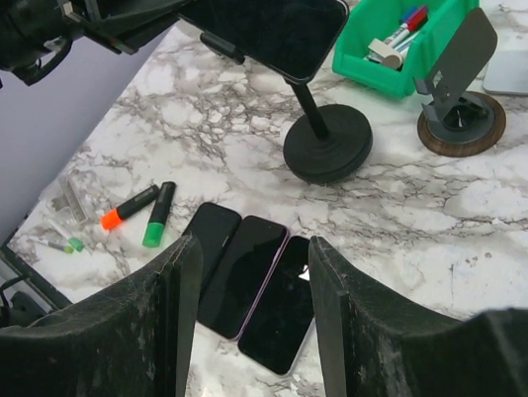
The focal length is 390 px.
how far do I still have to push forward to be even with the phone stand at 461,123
26.4 cm
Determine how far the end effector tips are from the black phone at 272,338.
29.5 cm
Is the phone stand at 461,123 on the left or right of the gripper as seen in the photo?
right
